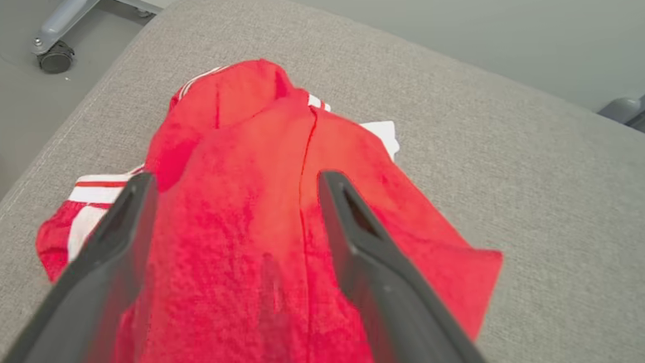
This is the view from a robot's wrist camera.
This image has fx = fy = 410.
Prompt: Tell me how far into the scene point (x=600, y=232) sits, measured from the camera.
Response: approx. 339 mm

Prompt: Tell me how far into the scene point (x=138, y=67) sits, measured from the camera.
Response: approx. 318 mm

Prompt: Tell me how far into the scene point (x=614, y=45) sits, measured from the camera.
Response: approx. 626 mm

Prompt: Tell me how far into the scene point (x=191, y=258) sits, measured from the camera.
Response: approx. 160 mm

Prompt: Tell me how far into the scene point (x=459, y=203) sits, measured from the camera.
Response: approx. 314 mm

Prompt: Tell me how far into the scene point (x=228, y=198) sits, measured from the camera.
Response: approx. 168 mm

